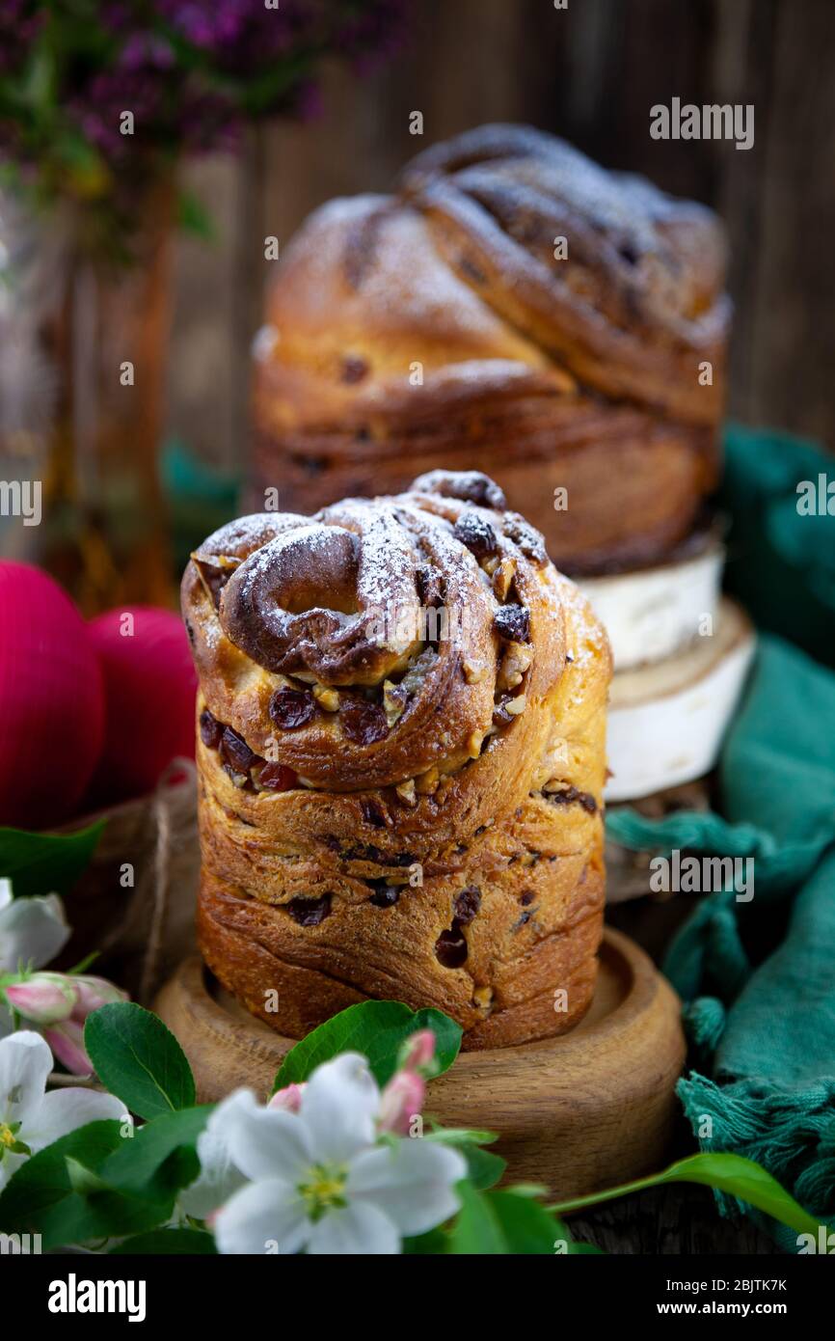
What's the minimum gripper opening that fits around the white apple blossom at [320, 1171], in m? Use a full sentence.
The white apple blossom at [320, 1171] measures 0.046 m across.
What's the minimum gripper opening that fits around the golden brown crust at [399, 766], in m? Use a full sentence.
The golden brown crust at [399, 766] measures 0.083 m across.
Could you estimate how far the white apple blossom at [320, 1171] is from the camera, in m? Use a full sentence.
Looking through the camera, the white apple blossom at [320, 1171] is about 0.361 m away.
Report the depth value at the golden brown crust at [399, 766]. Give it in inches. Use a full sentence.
The camera is separated from the golden brown crust at [399, 766] by 16.2 in.
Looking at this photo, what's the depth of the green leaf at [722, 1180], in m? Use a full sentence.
The camera sees the green leaf at [722, 1180] at a depth of 0.394 m.
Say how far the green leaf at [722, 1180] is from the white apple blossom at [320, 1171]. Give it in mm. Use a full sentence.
From the green leaf at [722, 1180] to the white apple blossom at [320, 1171] it is 83 mm.
